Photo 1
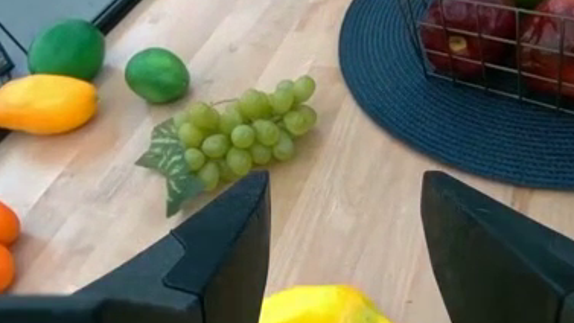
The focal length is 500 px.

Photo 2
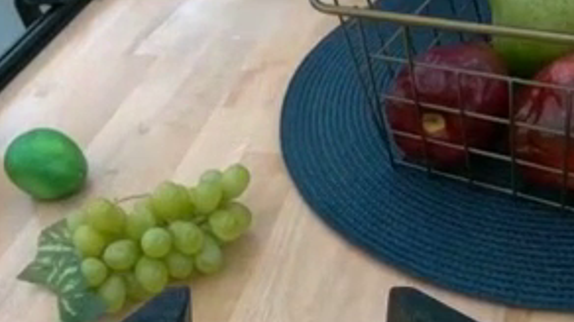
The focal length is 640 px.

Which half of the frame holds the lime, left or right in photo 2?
left

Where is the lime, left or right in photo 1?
left

